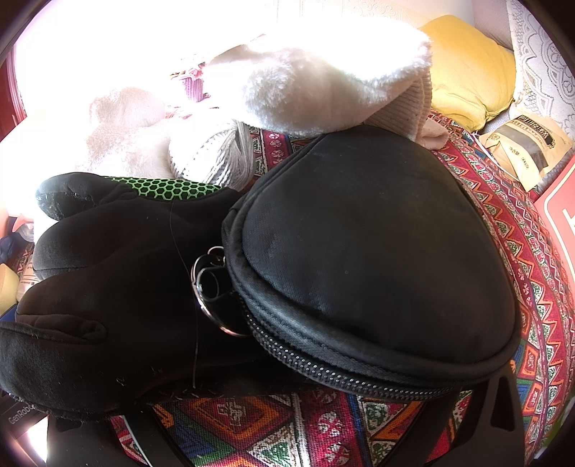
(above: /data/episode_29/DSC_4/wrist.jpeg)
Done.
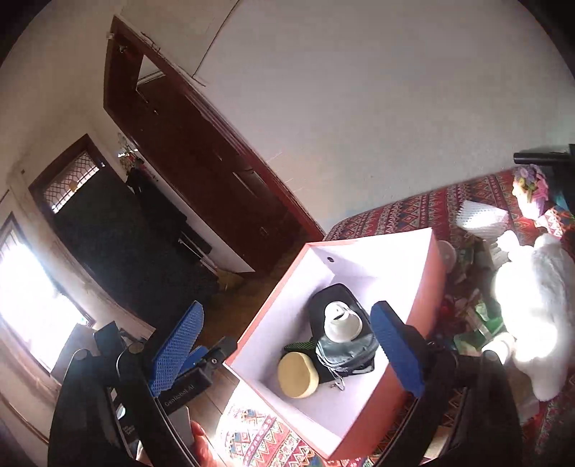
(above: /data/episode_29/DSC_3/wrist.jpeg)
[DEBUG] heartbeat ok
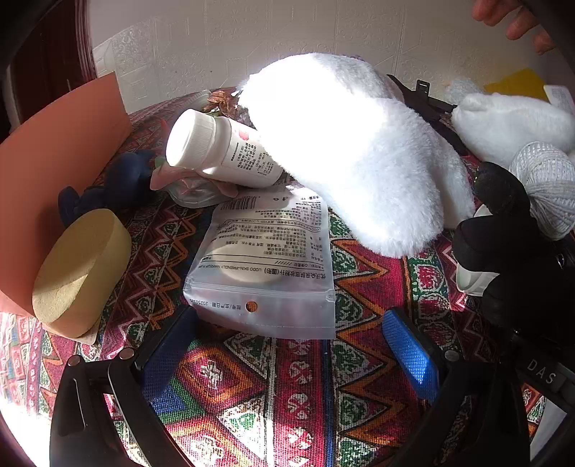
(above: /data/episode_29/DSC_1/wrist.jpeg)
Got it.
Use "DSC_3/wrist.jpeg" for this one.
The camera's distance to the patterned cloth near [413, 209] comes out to 54.7 cm.
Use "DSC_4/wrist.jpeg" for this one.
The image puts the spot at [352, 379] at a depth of 5.5 cm.
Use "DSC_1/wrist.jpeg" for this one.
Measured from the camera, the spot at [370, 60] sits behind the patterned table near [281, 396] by 34.5 cm.
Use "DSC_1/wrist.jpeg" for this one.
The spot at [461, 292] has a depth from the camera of 11.0 cm.
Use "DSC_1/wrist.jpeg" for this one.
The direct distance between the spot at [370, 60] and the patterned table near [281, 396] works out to 70.9 cm.
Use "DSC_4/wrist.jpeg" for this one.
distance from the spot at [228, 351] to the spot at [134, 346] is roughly 3.6 cm
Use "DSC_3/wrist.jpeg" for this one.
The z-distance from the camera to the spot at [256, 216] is 182.4 cm.
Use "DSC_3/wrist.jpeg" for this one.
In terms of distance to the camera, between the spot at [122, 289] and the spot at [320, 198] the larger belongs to the spot at [122, 289].
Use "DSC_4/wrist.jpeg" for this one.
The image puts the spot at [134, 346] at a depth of 5.8 cm.
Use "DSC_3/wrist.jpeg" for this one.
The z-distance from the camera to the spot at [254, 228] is 179.8 cm.
